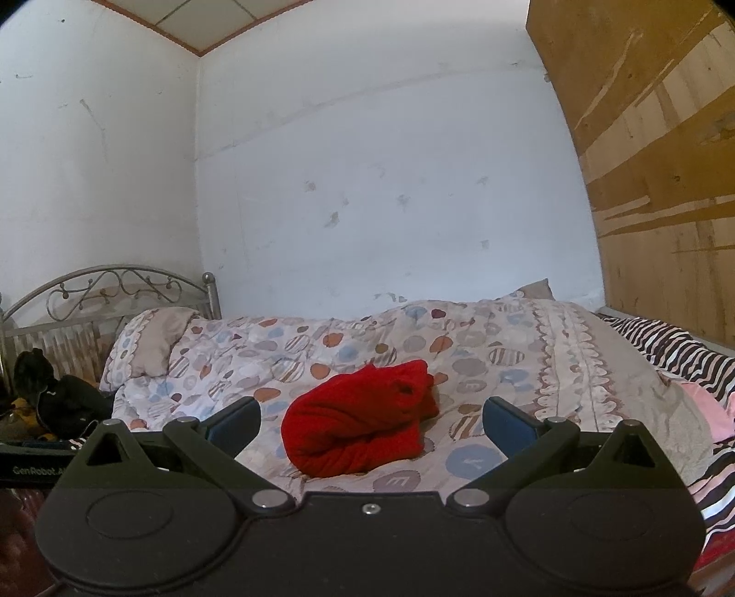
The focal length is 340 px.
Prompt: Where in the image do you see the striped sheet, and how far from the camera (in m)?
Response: (666,345), 0.56 m

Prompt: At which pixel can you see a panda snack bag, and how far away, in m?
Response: Not in the image

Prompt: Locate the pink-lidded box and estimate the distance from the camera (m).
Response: Pink-lidded box not visible

